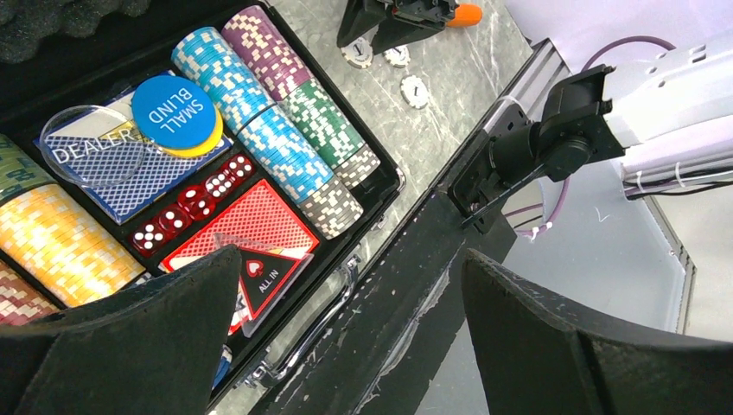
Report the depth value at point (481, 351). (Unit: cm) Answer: 12.1 cm
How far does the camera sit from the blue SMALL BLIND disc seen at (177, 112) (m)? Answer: 0.242 m
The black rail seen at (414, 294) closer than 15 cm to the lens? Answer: no
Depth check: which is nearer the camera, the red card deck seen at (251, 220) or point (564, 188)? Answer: the red card deck seen at (251, 220)
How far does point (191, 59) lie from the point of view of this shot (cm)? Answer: 25.3 cm
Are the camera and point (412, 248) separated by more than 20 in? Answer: no
